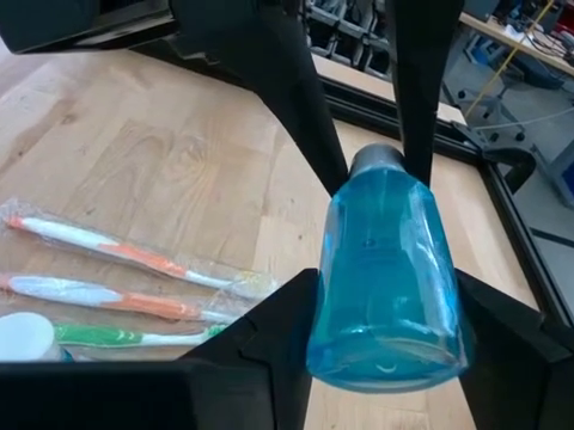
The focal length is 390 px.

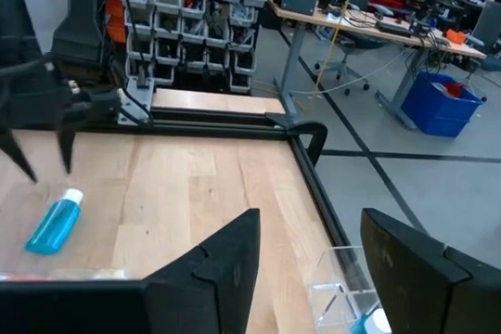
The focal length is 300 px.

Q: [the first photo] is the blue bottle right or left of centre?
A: Right
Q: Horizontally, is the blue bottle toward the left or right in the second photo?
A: Left
